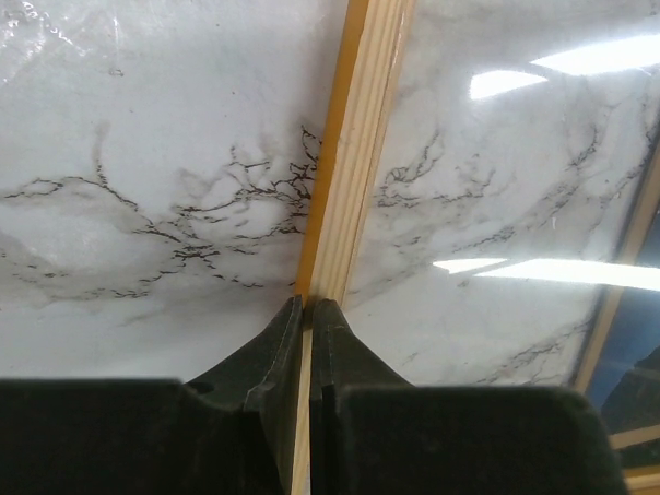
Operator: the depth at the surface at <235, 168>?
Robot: Roughly 14.5 centimeters.
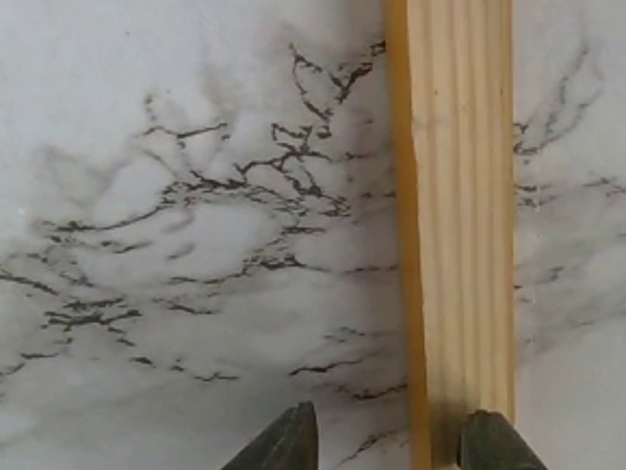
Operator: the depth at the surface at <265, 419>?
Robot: Roughly 16.4 centimeters.
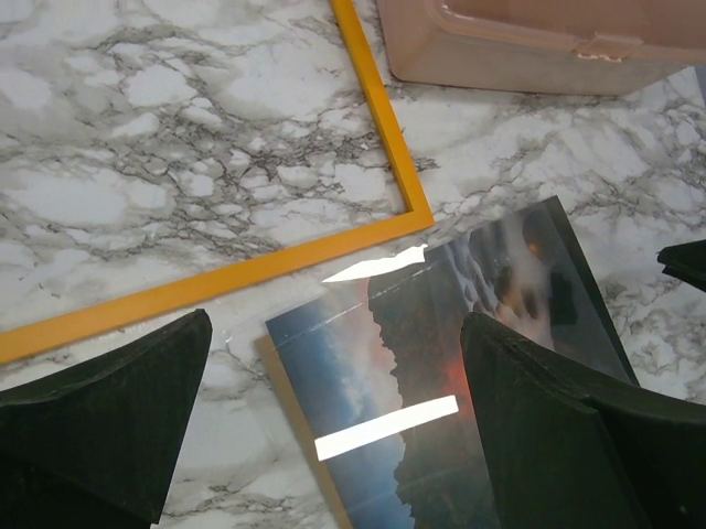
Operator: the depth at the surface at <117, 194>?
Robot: Roughly 35.9 centimeters.
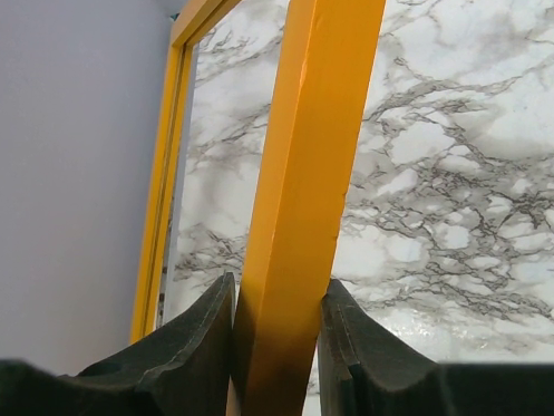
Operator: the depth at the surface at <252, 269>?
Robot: Roughly 12.8 centimeters.
